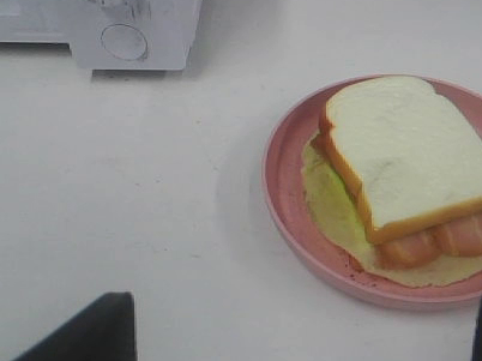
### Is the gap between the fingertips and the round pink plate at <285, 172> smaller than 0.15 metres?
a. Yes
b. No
b. No

